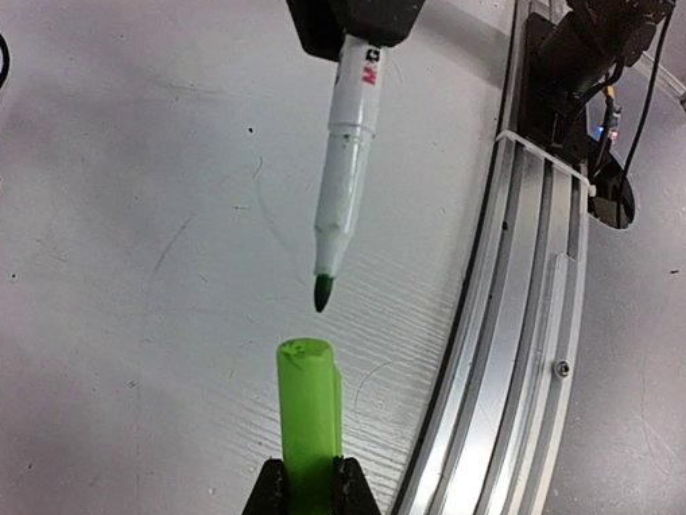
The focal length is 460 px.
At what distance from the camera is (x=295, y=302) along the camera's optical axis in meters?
0.251

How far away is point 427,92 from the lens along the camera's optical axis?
0.349m

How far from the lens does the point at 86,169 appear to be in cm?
24.1

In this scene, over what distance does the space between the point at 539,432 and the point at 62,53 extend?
1.343 ft

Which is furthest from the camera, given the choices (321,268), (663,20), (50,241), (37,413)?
(663,20)

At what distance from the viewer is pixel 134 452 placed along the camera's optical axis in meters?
0.196

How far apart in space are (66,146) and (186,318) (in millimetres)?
134

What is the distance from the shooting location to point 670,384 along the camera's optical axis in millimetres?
306

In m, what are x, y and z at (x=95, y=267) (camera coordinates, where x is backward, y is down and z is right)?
(-0.223, 0.006, -0.133)

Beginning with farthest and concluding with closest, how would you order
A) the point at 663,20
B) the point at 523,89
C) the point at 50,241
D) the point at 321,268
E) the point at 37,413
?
the point at 523,89 → the point at 663,20 → the point at 50,241 → the point at 37,413 → the point at 321,268

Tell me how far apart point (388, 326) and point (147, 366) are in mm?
135

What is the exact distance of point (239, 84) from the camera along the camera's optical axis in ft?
0.972

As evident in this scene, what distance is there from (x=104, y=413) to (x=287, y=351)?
167 millimetres

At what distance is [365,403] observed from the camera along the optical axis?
0.241 m

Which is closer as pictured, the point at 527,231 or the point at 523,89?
the point at 527,231

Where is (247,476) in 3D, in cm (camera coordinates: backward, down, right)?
(-20.9, 11.0, -4.7)

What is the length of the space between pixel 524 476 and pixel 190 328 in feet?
0.688

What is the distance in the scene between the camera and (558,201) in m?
0.334

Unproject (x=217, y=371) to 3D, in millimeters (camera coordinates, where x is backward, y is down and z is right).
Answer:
(-224, 59, -64)

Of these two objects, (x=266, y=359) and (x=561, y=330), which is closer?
(x=266, y=359)

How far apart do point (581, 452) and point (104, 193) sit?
340 mm

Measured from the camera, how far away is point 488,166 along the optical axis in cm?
33.8

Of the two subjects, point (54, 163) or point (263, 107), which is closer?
point (54, 163)
